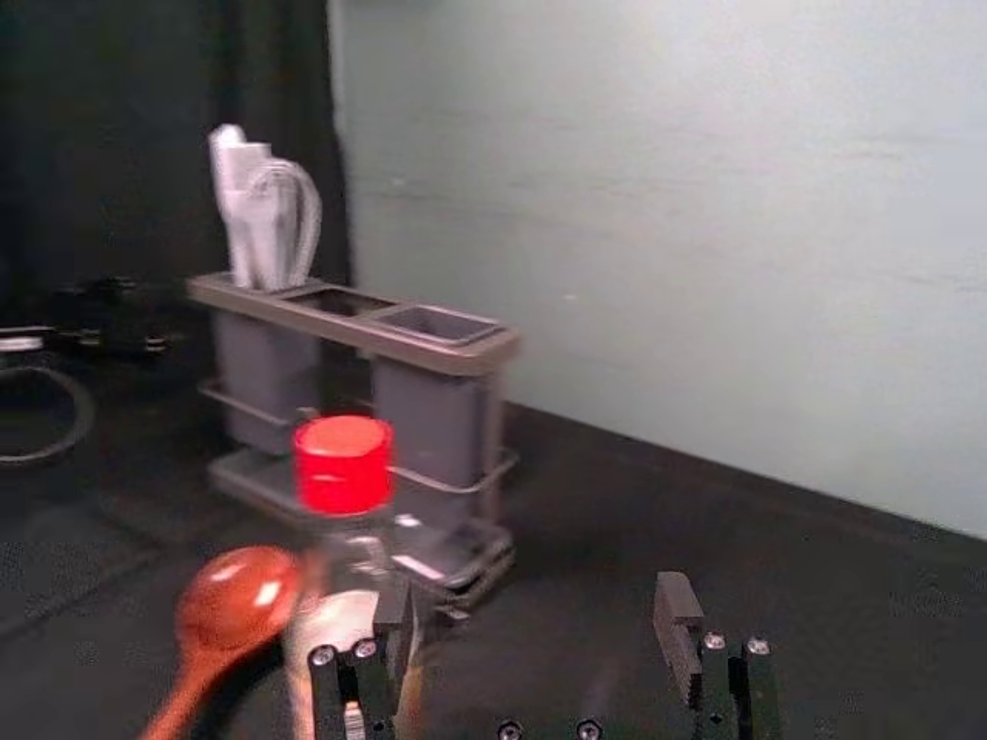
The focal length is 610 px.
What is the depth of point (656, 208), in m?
0.799
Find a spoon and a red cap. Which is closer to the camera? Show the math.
Spoon: at (238, 602), depth ≈ 33.2 cm
Red cap: at (341, 450), depth ≈ 18.7 cm
Depths: 18.7 < 33.2
Answer: red cap
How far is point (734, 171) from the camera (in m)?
0.736
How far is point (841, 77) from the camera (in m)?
0.653
